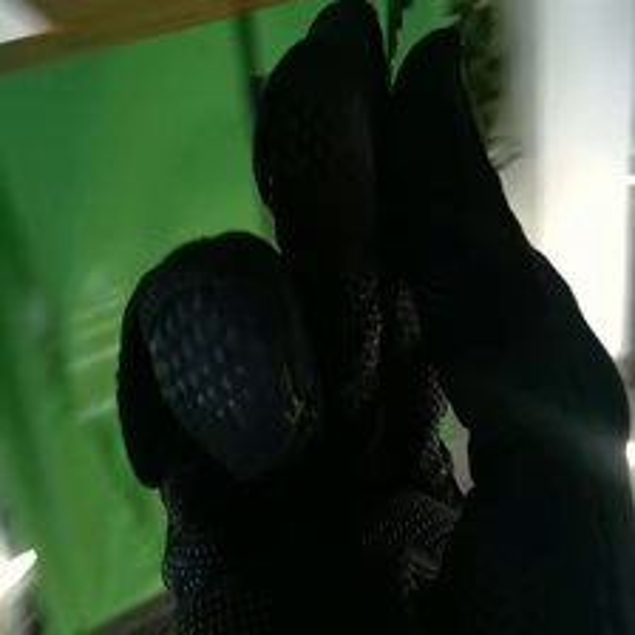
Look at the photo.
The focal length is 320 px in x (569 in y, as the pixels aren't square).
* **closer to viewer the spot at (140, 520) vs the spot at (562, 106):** spot at (140, 520)
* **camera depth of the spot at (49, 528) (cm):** 111.0
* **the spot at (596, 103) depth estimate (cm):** 198.3
